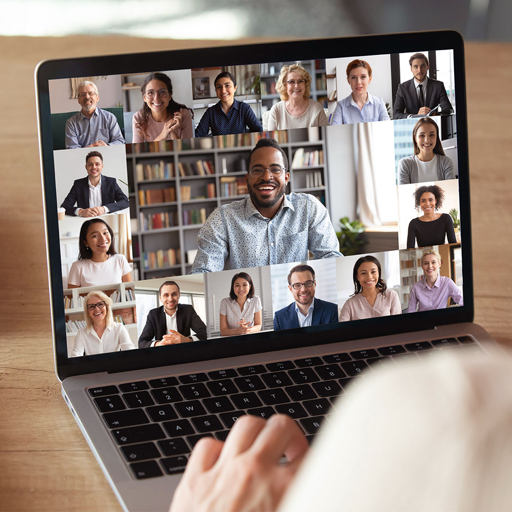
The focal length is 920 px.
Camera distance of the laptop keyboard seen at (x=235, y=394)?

62.8 cm from the camera.

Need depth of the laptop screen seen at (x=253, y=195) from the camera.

Around 66.8 cm.

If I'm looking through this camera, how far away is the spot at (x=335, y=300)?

Approximately 70.0 cm.

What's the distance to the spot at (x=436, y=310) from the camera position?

About 72.7 cm.

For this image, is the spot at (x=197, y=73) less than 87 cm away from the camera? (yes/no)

Yes.

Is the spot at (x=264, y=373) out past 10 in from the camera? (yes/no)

Yes.

